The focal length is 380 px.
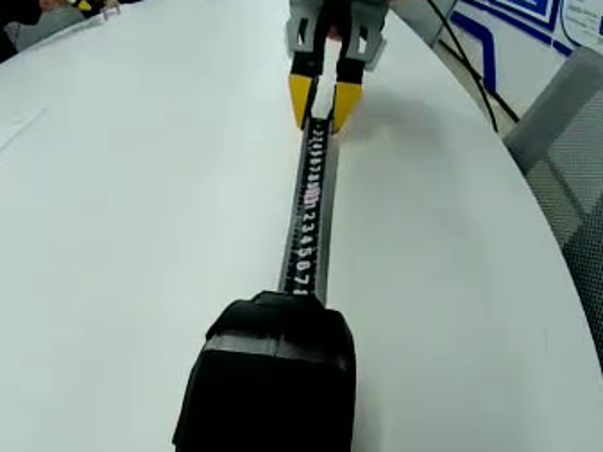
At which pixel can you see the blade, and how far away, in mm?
(312, 199), 261 mm

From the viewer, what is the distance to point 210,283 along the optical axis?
0.211 meters

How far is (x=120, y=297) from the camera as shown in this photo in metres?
0.200

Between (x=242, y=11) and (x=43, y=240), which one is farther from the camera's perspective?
(x=242, y=11)

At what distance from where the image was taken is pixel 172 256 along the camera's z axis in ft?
0.740

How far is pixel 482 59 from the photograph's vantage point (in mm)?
2774

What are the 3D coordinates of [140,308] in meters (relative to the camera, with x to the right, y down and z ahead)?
(-0.090, 0.044, 0.195)

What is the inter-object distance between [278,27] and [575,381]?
2.537 ft

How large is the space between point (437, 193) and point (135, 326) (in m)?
0.236

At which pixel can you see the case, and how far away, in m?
(265, 422), 0.073 m

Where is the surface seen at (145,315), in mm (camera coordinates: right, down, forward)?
(-86, 47, 192)

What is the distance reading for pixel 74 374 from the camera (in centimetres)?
16.0

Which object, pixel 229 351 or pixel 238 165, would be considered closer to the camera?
pixel 229 351

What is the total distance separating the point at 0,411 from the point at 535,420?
0.289 metres

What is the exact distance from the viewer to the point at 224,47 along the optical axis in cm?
59.6

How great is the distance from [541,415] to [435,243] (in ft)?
0.423

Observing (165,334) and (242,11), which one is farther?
(242,11)

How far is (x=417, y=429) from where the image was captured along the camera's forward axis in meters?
0.150

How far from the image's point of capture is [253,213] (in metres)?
0.258
